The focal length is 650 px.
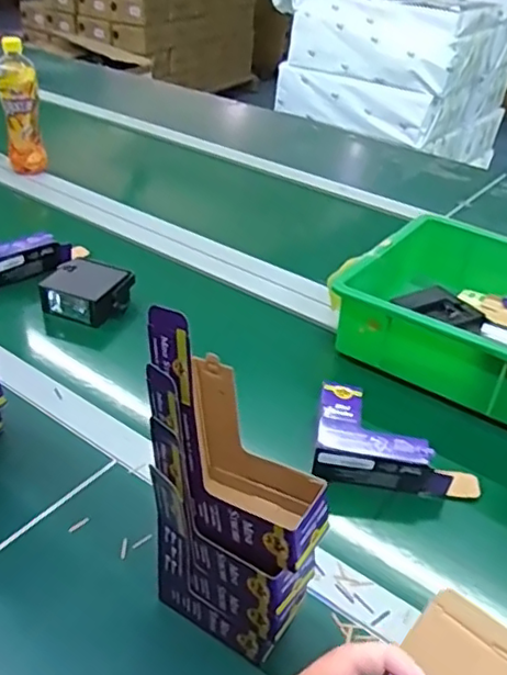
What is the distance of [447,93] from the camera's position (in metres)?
1.889

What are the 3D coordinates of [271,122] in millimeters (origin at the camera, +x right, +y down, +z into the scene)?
(41, -503, 1562)

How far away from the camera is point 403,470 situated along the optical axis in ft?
1.967

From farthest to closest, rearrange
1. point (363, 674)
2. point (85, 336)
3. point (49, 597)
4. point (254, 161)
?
point (254, 161), point (85, 336), point (49, 597), point (363, 674)

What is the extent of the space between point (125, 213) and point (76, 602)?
0.760 metres

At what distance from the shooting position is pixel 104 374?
0.879 metres

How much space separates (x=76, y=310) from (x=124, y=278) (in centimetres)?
7.7

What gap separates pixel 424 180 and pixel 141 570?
1002mm

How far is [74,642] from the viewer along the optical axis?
1.534 feet

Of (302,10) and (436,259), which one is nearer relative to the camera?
(436,259)

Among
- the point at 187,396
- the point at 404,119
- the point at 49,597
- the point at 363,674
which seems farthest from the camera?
the point at 404,119

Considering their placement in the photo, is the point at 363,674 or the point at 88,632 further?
the point at 88,632

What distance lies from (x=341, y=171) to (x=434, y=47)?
0.649 m

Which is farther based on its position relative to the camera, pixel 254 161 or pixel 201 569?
pixel 254 161

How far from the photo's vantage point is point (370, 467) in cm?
60.0

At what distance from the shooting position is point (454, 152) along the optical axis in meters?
2.143

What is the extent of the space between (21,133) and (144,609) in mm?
898

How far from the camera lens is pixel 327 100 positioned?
6.772 feet

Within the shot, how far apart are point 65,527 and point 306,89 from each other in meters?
1.831

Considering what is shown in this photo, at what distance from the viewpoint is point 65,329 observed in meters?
0.857

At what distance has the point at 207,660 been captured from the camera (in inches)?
19.01

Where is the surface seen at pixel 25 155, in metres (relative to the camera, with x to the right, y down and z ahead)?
(-0.397, -0.317, 1.142)

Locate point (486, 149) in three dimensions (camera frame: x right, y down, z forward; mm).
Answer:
(801, -643, 2308)
